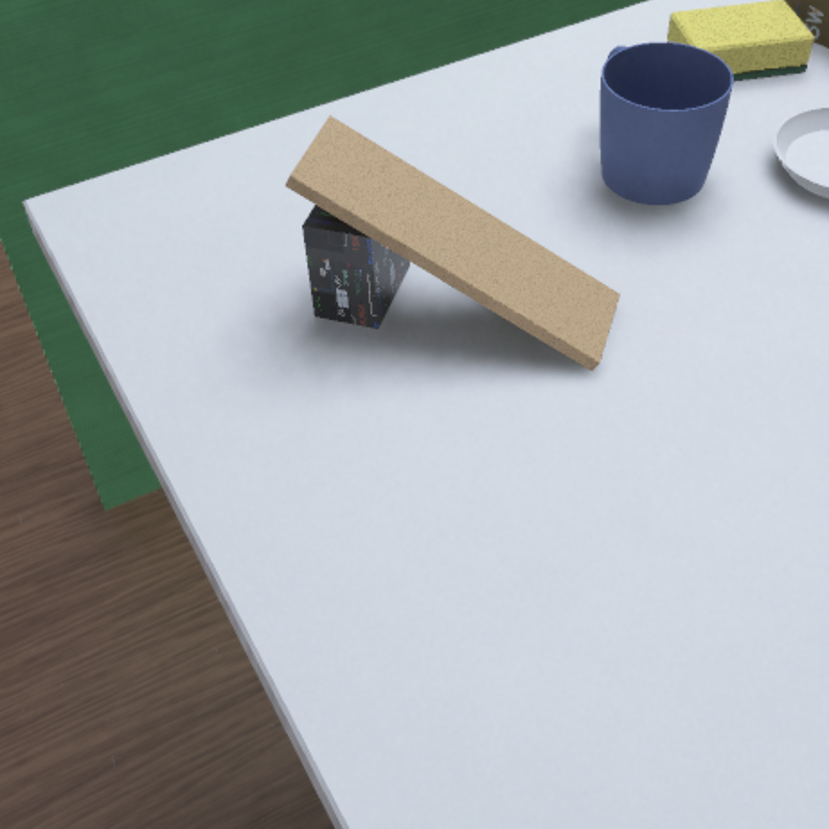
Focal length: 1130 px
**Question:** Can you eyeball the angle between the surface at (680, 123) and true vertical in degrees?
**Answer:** 2 degrees

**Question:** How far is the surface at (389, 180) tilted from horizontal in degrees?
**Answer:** 28 degrees

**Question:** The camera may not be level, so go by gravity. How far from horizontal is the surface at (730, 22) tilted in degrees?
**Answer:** 0 degrees

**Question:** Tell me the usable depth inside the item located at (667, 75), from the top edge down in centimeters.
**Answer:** 6 centimetres

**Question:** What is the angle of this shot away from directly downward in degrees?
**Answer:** 43 degrees

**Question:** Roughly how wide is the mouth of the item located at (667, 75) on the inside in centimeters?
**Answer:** 8 centimetres

